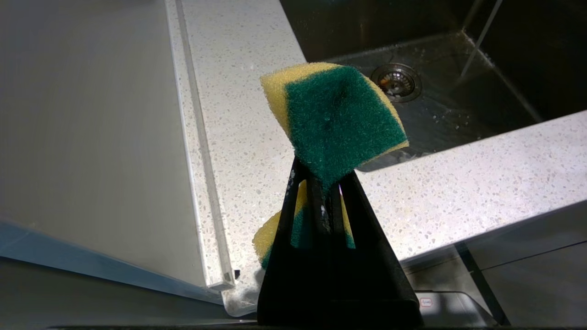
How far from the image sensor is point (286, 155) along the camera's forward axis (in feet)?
1.135

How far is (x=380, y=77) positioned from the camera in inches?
27.66

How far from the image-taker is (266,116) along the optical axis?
373mm

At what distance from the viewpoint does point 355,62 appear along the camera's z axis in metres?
0.718
